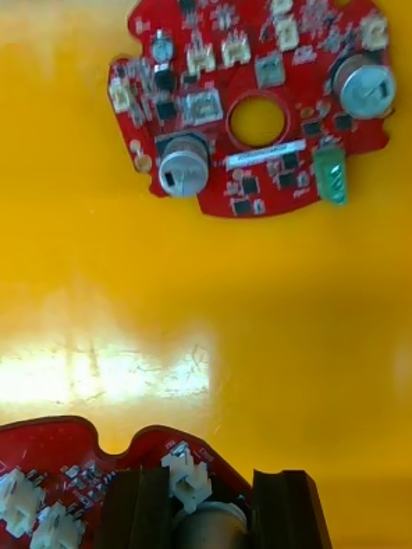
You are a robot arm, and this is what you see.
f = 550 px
### In this photo, does the point at 226,191 lie less than 9 cm from the point the shot was taken from? Reply YES or NO.
NO.

### How far is the point at 345,11 from where the picture was taken? Round it. Answer in a sentence.
The camera is separated from the point at 345,11 by 16 cm.

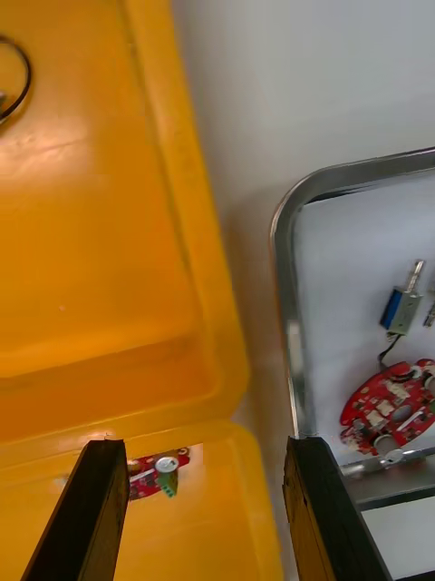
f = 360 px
### In this photo, does the point at 178,142 lie less than 9.7 cm from the point the shot was taken from? Reply YES or NO.
NO.

### How far is the point at 191,358 from where the picture was taken? Round it. Answer in a sentence.
The camera is separated from the point at 191,358 by 22 cm.

